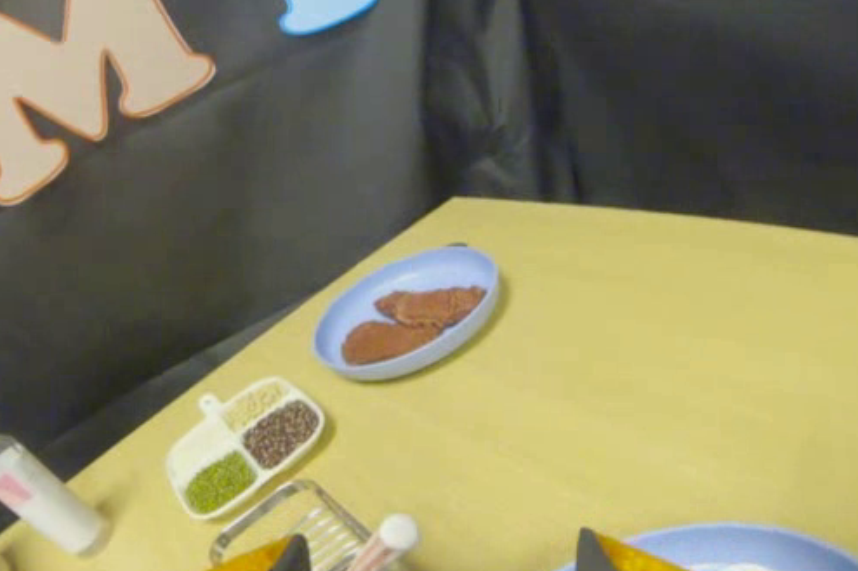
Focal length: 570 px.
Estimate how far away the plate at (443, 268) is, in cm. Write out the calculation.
Physical size ≈ 21.7 cm
Edges: (320, 359), (498, 270)
Size in the image = √((498 − 320)² + (359 − 270)²) = 199 px
Distance = focal length × physical size ÷ size in the image = 570 × 21.7 ÷ 199 = 62.2 cm
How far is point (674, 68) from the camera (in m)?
0.810
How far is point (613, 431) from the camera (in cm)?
38.5
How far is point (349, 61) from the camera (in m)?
0.809
